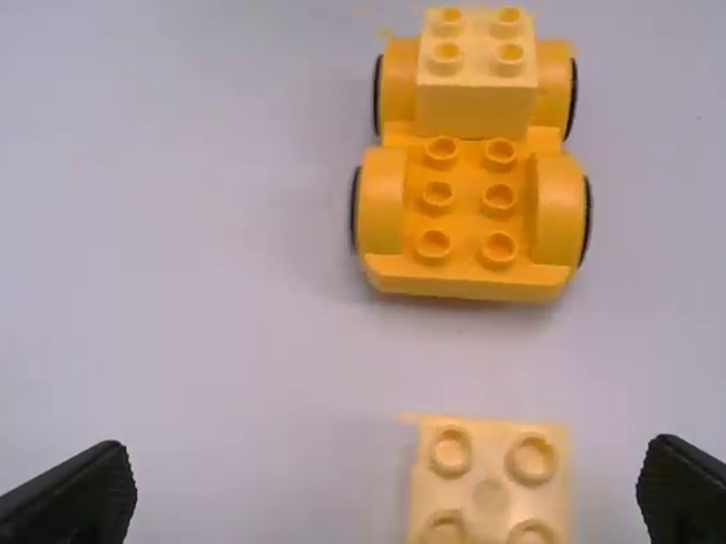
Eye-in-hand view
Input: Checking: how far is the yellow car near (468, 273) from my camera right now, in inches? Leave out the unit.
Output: 5.1
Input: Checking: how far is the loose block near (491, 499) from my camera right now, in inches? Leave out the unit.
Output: 4.1
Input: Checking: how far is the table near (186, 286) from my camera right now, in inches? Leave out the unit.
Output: 6.3
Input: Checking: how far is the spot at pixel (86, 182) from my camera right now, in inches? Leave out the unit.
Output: 7.4
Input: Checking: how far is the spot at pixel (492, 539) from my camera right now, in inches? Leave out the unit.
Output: 3.9
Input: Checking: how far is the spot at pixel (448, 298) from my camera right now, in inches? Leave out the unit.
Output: 5.8
